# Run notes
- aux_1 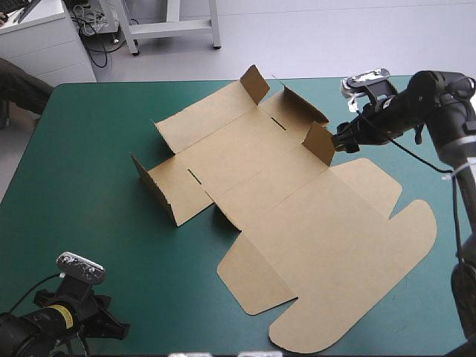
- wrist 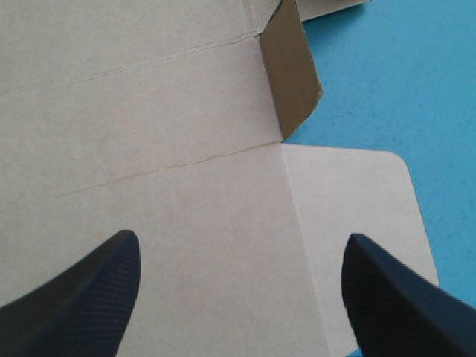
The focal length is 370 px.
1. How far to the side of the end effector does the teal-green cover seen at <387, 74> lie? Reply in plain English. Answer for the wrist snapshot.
Taken left-right from the claw, the teal-green cover seen at <387, 74> is located 0.128 meters right.
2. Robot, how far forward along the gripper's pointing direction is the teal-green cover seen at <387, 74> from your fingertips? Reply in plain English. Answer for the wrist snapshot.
The axial distance from the jaws to the teal-green cover seen at <387, 74> is 0.225 meters.
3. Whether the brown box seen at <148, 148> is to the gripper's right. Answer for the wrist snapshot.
no
